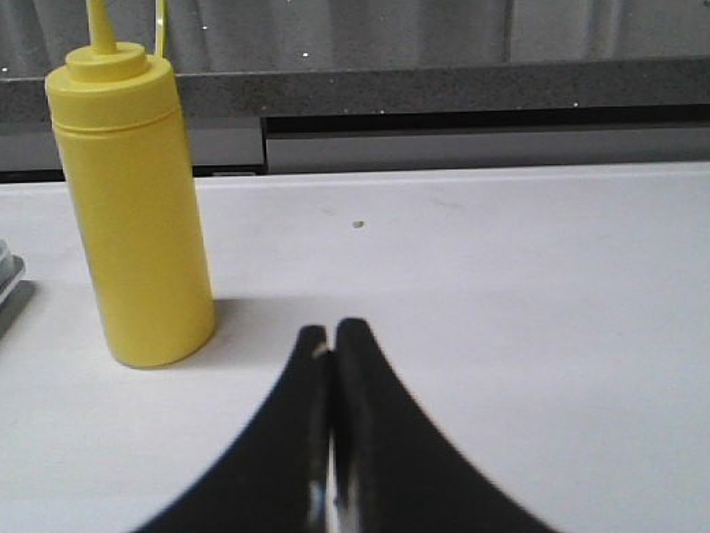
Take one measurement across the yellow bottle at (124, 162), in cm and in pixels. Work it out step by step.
Real size ≈ 18.9 cm
Edge pixels: (104, 3), (151, 365)
Apparent size = sqrt((151 - 104)^2 + (365 - 3)^2) = 365 px
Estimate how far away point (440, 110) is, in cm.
54.3
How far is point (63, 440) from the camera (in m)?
0.327
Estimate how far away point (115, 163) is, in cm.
31.1
